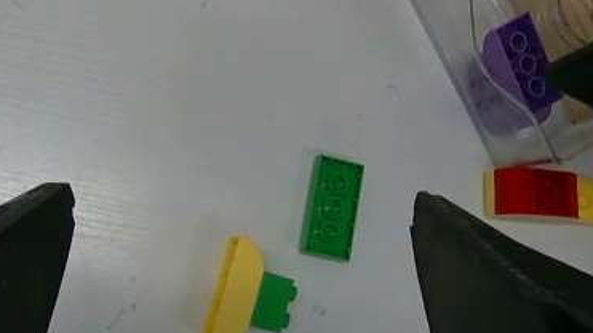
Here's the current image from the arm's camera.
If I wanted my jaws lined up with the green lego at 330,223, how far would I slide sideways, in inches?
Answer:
Roughly 1.9 in right.
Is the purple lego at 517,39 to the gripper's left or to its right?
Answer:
right
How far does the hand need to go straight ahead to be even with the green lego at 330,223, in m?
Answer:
Roughly 0.128 m.
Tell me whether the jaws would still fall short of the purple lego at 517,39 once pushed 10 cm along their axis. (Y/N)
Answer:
Y.
